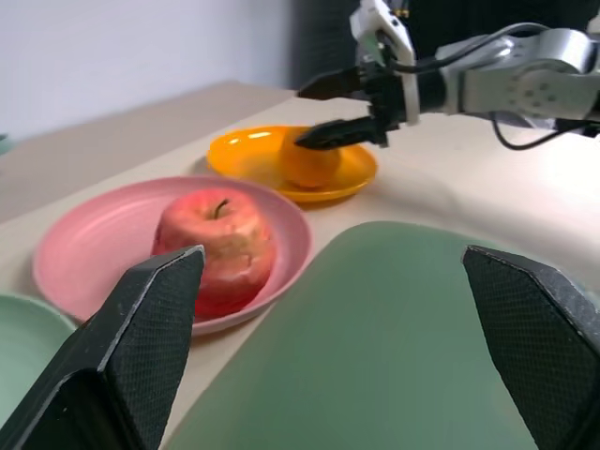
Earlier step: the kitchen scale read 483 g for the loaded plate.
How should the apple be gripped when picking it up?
Gently, around its sides
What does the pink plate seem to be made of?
It seems to be made of plastic.
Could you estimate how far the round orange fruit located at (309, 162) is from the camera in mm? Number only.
389
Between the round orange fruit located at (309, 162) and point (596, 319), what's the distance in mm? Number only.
340
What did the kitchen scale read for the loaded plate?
483 g
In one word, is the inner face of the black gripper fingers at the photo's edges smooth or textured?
Textured
